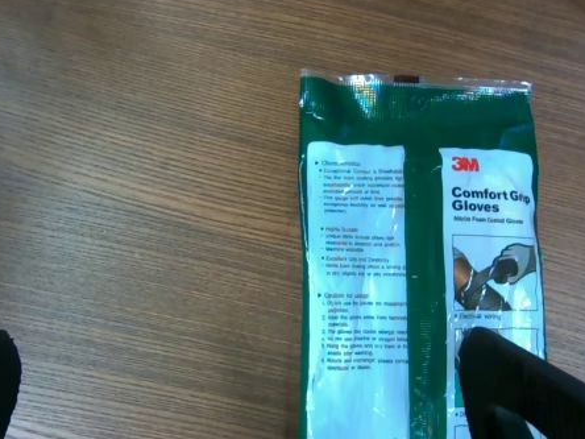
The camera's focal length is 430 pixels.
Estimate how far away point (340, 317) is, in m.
0.216
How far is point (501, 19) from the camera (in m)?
0.258
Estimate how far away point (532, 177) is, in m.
0.237
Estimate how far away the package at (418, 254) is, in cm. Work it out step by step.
Real size ≈ 12.7 cm
Edges: (305, 255), (538, 254)
Size in the image = √((538 − 305)² + (255 − 254)²) = 233 px
Distance = focal length × real size ÷ size in the image = 430 × 12.7 ÷ 233 = 23.4 cm
